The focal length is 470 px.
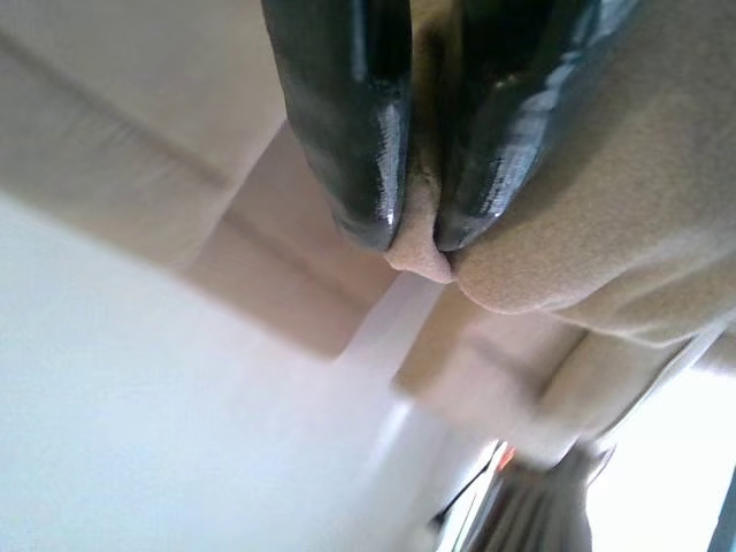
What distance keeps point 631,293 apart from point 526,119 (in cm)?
7.9

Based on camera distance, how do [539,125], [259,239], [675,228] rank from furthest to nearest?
[259,239] > [675,228] > [539,125]

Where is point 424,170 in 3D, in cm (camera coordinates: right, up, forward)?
(0.9, 1.7, 7.7)

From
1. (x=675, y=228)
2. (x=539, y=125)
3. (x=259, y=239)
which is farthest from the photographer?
(x=259, y=239)

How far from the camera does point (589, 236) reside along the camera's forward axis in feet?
0.31

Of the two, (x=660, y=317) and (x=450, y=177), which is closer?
(x=450, y=177)

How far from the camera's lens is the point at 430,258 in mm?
101

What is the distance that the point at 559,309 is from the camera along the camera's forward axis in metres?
0.12

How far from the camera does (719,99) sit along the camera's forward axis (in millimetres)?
73

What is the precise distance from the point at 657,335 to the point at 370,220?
8.3 centimetres

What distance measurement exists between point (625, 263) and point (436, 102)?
0.197 ft

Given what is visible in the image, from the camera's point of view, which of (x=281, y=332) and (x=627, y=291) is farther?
(x=281, y=332)

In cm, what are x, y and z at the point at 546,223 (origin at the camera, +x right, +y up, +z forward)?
(3.6, 0.9, 9.3)

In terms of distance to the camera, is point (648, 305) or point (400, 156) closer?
point (400, 156)

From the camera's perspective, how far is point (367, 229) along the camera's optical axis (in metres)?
0.08

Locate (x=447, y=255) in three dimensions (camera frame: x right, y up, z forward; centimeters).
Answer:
(1.8, 0.3, 10.6)

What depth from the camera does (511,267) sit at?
9.8cm

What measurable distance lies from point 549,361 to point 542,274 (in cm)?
83.9

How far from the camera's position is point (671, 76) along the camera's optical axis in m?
0.07

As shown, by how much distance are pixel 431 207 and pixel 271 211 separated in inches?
29.95

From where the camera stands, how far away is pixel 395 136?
61 mm

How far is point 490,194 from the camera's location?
7.0cm
